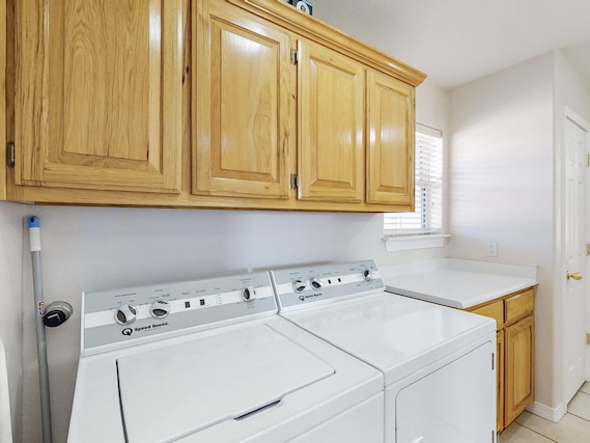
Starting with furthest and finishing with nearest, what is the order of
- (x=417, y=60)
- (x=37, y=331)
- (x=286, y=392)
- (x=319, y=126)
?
(x=417, y=60) → (x=319, y=126) → (x=37, y=331) → (x=286, y=392)

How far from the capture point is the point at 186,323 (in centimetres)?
108

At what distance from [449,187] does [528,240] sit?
738mm

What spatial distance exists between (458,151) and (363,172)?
5.37ft

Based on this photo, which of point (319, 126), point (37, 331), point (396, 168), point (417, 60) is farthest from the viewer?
point (417, 60)

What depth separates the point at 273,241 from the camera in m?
1.57

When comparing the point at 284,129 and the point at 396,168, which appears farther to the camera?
the point at 396,168

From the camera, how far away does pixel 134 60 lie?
0.88m

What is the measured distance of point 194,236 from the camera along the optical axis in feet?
4.37

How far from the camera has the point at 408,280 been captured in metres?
2.13

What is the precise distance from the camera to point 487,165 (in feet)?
8.06

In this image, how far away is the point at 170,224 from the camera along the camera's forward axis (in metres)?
1.27

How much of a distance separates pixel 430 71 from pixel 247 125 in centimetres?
197

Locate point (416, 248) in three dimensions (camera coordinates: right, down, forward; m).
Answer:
(0.98, 0.22, 2.40)

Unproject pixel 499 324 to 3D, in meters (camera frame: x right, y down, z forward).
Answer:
(1.24, 0.63, 1.83)

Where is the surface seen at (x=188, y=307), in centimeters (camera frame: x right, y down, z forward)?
(-41, 33, 110)

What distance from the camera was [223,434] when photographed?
0.60m

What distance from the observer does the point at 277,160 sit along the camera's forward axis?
119 centimetres

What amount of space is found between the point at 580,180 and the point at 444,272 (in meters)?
1.29

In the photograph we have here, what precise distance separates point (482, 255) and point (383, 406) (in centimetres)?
211

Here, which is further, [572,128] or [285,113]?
[572,128]

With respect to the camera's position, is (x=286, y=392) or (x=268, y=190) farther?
(x=268, y=190)

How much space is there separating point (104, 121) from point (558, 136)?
2729 millimetres
